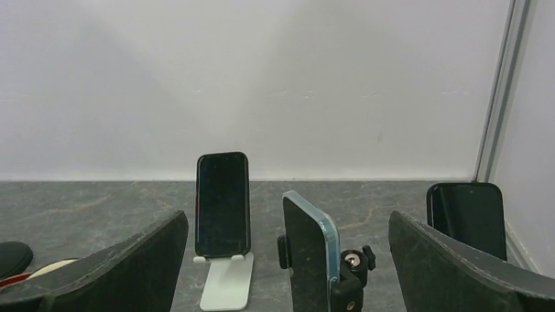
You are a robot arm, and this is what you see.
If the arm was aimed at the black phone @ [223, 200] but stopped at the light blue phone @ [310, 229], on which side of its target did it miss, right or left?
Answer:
right
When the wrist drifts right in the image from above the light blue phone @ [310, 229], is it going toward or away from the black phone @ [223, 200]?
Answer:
away from
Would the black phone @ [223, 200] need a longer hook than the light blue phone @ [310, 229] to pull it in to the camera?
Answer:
yes
